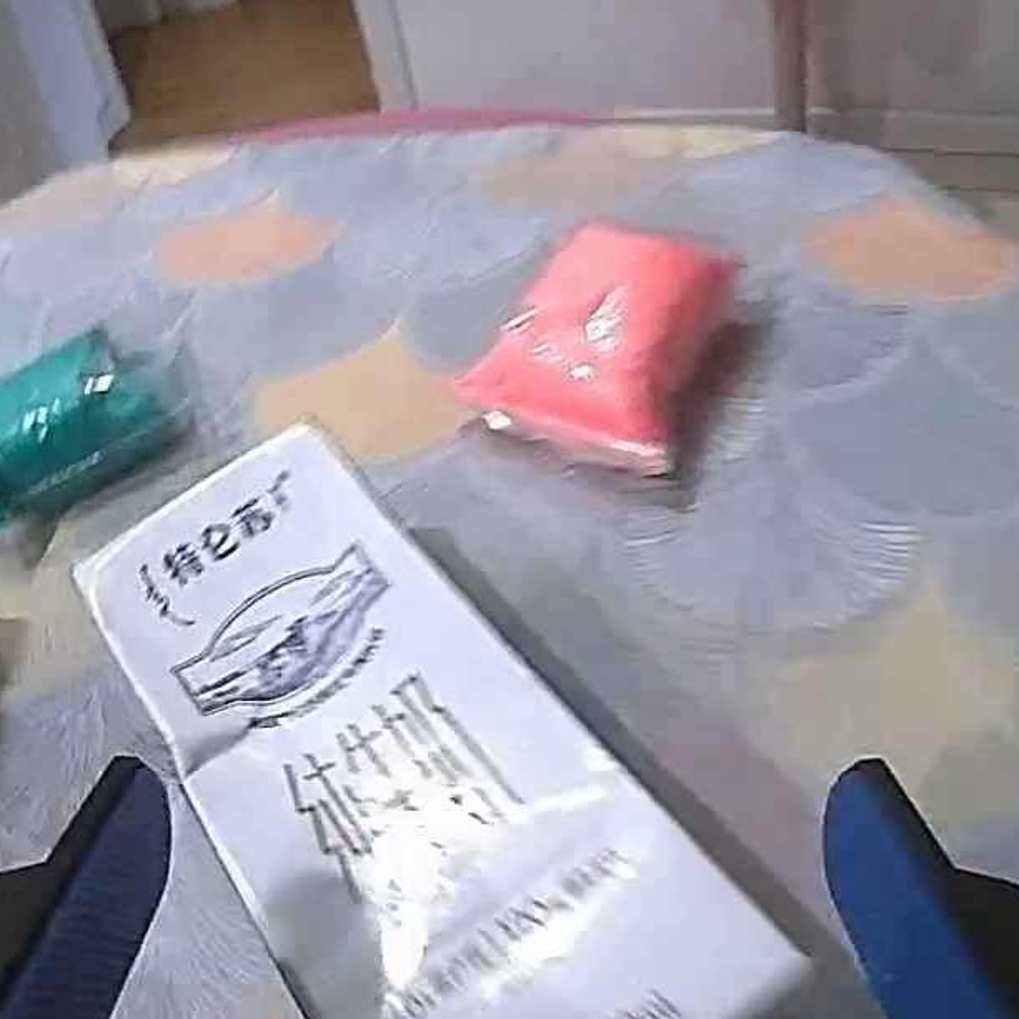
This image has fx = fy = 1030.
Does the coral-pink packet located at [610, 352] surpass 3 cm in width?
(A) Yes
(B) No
A
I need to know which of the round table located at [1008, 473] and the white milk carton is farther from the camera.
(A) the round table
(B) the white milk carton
A
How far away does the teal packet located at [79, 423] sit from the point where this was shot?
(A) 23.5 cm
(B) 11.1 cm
A
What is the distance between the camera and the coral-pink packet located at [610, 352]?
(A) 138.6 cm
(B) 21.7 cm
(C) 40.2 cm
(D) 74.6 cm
B
